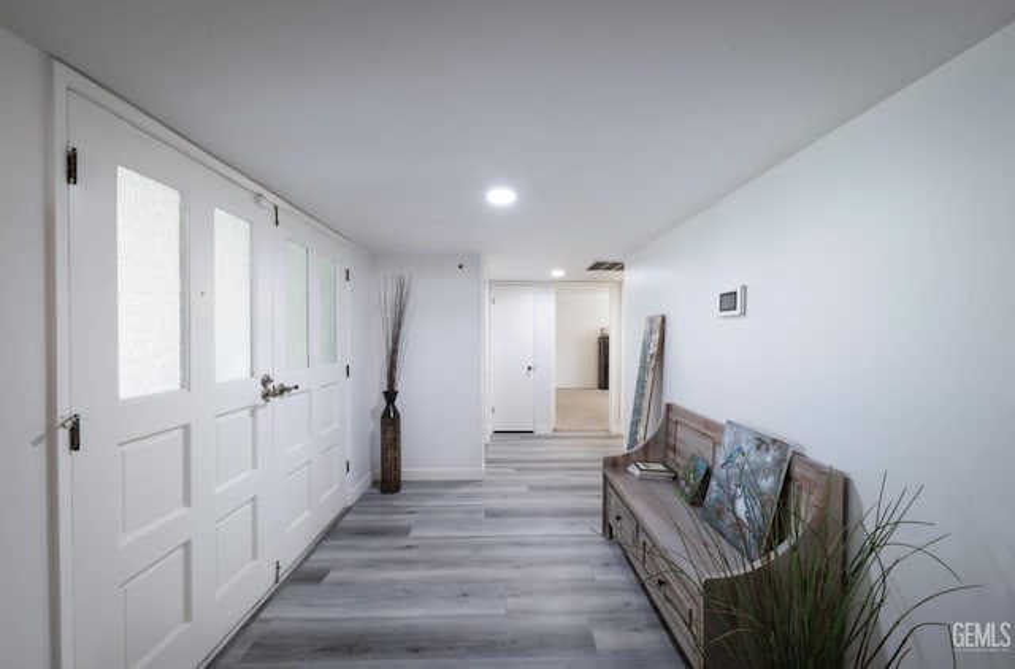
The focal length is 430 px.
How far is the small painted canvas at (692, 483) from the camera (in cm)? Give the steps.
Edge pixels: (701, 455), (687, 503)
Physical span ≈ 27.7 cm
Span in pixels = √((701 − 687)² + (503 − 455)²) = 50 px
Depth = focal length × physical span ÷ span in pixels = 430 × 27.7 ÷ 50 = 238.2 cm
